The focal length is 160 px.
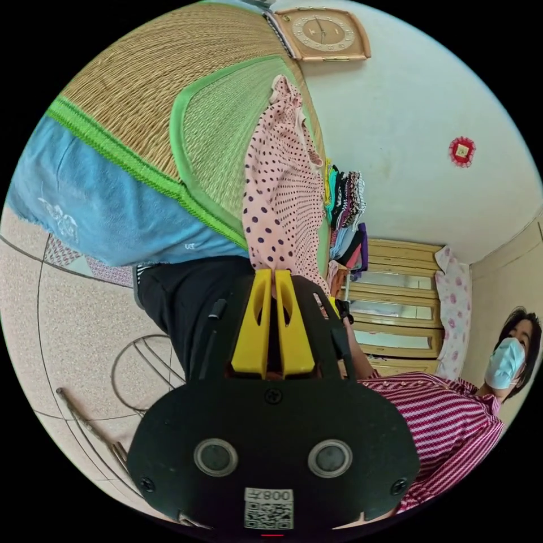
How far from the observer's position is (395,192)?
1194 millimetres

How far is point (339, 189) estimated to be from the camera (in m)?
1.00

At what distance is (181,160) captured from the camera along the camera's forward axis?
0.355 ft

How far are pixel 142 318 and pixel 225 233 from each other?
0.71 metres

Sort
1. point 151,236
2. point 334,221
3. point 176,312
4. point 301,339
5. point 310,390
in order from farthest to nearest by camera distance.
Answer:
point 334,221 > point 176,312 > point 151,236 > point 301,339 > point 310,390

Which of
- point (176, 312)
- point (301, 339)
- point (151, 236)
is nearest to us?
point (301, 339)

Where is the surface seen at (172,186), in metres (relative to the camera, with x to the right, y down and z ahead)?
(-0.092, -0.082, 0.111)

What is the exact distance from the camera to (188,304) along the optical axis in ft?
0.76

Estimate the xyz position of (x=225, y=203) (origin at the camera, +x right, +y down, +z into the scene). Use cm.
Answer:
(-6.2, -9.1, 17.8)

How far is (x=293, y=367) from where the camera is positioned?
0.06m

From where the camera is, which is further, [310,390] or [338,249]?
[338,249]

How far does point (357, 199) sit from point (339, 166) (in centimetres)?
41.5

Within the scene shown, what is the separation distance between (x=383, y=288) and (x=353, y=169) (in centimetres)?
160.8

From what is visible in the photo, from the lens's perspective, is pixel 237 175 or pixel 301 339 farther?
pixel 237 175

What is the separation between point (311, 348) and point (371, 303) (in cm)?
231.8

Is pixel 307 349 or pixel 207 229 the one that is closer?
pixel 307 349

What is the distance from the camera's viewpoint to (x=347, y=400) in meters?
0.04

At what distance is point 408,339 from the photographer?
5.290 feet

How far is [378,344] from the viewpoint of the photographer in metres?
1.75

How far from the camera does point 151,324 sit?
60.9cm

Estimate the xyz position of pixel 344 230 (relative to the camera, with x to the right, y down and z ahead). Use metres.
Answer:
(0.728, -0.490, 1.532)

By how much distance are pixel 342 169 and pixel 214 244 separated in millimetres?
1399

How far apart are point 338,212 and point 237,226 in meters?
1.05
